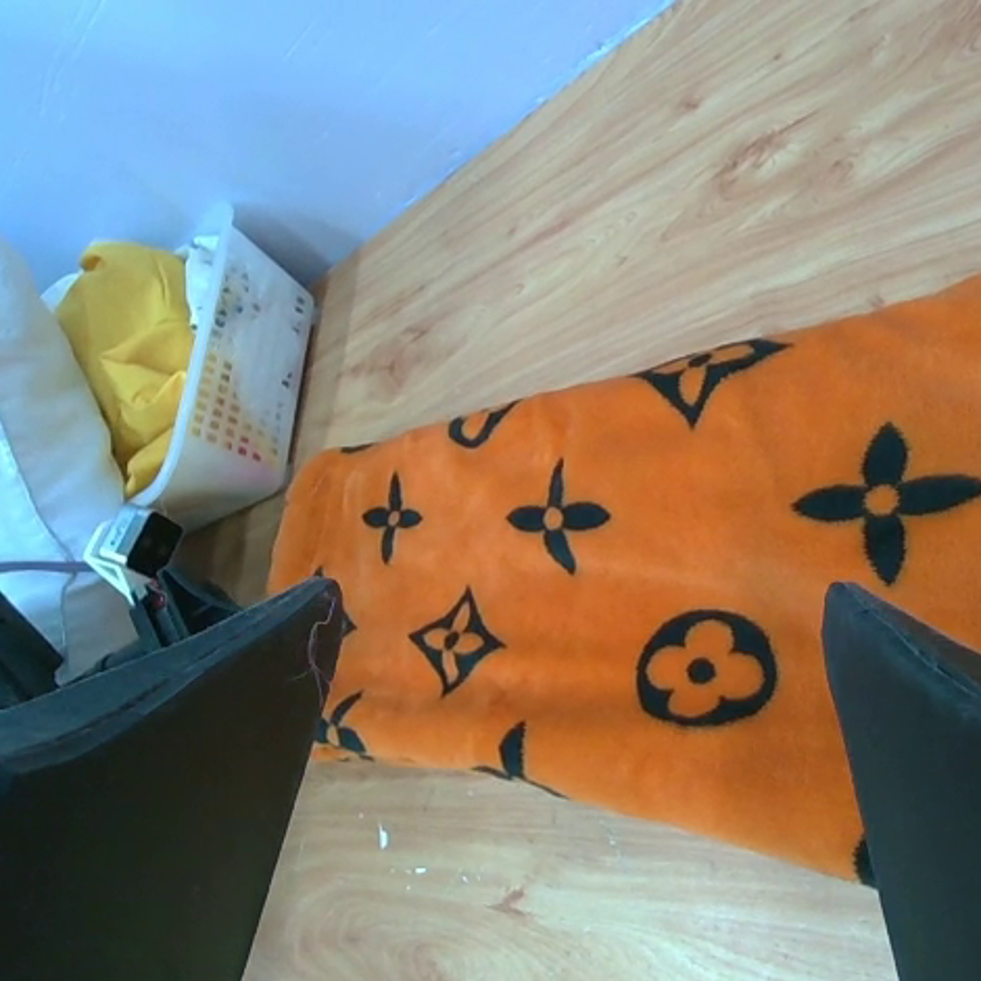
Q: Which is further into the scene, the plain yellow cloth at (128, 316) or the pillowcase at (787, 543)?
A: The plain yellow cloth.
Q: How wide is the plain yellow cloth at (128, 316) where the fingers would close on it? Answer in centimetres. No need to be exact.
A: 8 centimetres.
Q: Could you tell me how long the plain yellow cloth at (128, 316) is in the real world? Answer in centimetres. No need to be exact.
A: 20 centimetres.
Q: How distant is the pillow at (5, 460) from the plain yellow cloth at (128, 316)? Answer in centimetres. No need to be exact.
A: 15 centimetres.
